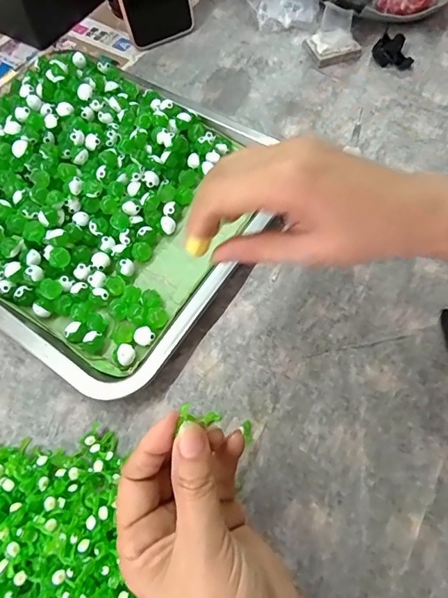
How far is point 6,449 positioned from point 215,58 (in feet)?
1.37

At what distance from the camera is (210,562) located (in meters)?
0.19

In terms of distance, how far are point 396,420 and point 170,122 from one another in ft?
0.99

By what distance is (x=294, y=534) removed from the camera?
27.3cm

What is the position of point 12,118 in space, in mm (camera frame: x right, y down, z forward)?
(-187, -159, 365)

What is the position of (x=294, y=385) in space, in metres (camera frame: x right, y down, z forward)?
(0.049, 0.059, 0.309)

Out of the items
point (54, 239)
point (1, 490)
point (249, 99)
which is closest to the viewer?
point (1, 490)

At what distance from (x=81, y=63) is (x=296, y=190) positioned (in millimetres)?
331

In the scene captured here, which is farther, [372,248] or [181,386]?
[181,386]

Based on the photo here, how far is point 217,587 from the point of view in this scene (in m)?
0.19

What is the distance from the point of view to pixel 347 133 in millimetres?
406

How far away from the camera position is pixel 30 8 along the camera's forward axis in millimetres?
435

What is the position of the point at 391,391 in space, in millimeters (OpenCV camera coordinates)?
(114, 62, 305)

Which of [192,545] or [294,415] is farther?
[294,415]

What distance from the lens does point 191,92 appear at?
1.429ft

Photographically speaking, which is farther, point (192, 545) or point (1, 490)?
point (1, 490)

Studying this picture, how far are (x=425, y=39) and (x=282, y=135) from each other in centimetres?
20.9

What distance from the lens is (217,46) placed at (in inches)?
18.07

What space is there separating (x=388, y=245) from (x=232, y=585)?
16.6 cm

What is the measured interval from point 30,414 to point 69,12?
1.498 ft

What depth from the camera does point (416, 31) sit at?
0.46 m

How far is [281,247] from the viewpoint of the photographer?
0.22 meters

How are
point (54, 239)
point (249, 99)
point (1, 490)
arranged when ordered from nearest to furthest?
1. point (1, 490)
2. point (54, 239)
3. point (249, 99)
